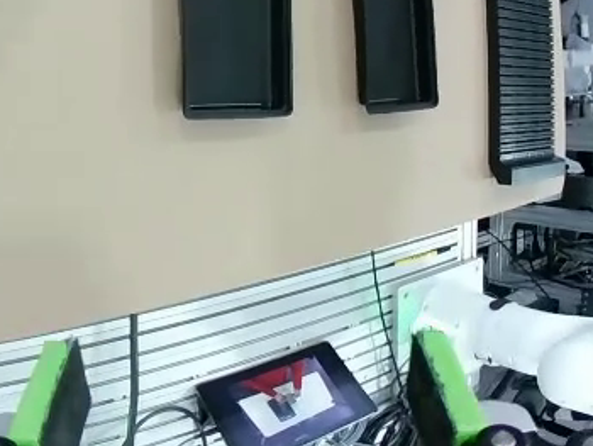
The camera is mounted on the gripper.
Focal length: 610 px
- Find out if pixel <424, 116> is farther than 200 centimeters from the camera
Write 1 for yes and 0 for no.
- 0
- Which is closer to where the photo was taken from, pixel <546, 287> or pixel <143, 197>?
- pixel <143, 197>
- What's the range from the camera to pixel <534, 260>? Round it.
- 242 centimeters
- How far off is pixel <483, 116> from whoever took this picture? Round it.
- 96 centimeters
- Depth check: which is nearer the camera, pixel <139, 377> or pixel <4, 379>?
- pixel <4, 379>
